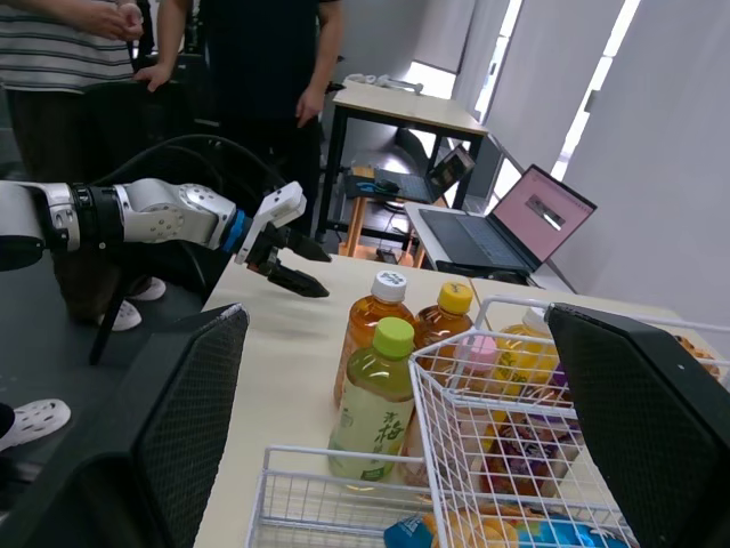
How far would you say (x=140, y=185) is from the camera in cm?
45.2

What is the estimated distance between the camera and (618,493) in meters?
0.079

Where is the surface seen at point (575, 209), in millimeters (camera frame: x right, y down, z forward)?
(530, -174, 1121)

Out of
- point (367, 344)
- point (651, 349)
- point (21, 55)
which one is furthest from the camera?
point (21, 55)

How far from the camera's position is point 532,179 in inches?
50.02

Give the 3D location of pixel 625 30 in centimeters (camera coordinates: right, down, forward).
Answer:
(71.2, -68.1, 120.4)

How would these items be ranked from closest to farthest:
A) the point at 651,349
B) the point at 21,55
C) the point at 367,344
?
the point at 651,349, the point at 367,344, the point at 21,55

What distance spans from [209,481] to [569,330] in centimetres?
7.8

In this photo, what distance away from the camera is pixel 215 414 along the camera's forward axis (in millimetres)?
81

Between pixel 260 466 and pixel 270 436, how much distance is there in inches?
1.38

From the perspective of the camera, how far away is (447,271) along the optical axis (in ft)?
3.388

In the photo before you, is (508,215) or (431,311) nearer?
(431,311)

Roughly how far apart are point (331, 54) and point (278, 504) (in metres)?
1.210

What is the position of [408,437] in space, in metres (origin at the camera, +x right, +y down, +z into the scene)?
(0.039, 0.146, 0.408)

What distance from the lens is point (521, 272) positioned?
1063 millimetres

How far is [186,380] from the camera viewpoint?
68mm

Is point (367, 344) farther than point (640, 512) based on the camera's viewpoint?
Yes

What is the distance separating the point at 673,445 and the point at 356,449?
339 millimetres

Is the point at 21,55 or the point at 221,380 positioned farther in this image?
the point at 21,55

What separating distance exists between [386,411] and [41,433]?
1.195 meters

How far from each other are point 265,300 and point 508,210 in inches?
34.35

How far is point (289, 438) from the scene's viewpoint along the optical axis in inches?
17.80

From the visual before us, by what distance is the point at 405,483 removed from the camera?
0.417 m
